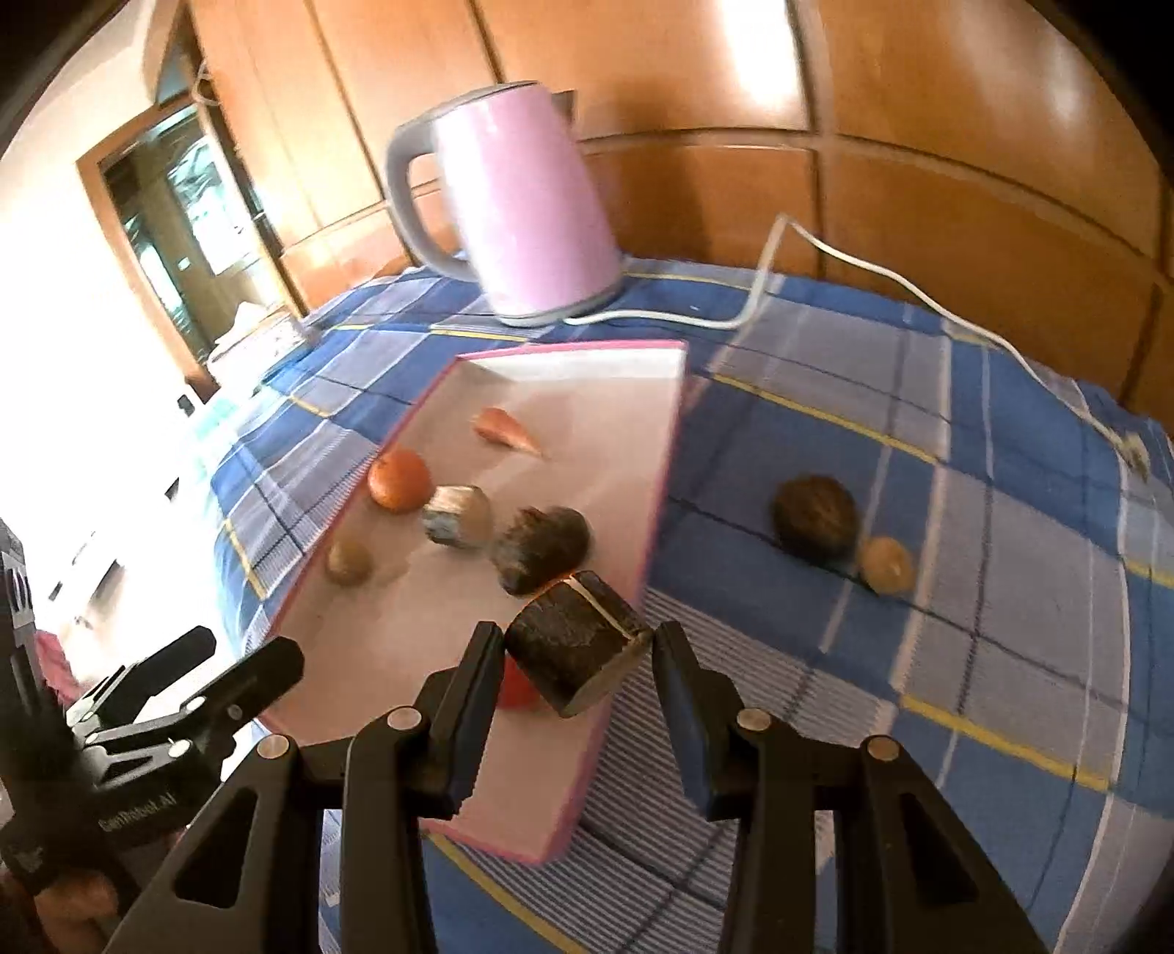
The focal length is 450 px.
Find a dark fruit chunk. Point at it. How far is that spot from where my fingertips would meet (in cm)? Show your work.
Where the fingertips would meet: at (580, 636), depth ≈ 12.9 cm
Dark fruit chunk: at (576, 640), depth ≈ 10.9 cm
Forward = object depth − fingertip depth = 10.9 − 12.9 = -2.0 cm
Right of the fingertips ≈ -0.1 cm
Down from the fingertips ≈ -0.5 cm
Total distance = √(forward² + right² + down²) = √((-2.0)² + (-0.1)² + (-0.5)²) = 2.1 cm
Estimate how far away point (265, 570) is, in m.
0.278
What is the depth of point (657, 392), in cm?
28.5
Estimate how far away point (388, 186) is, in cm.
31.2
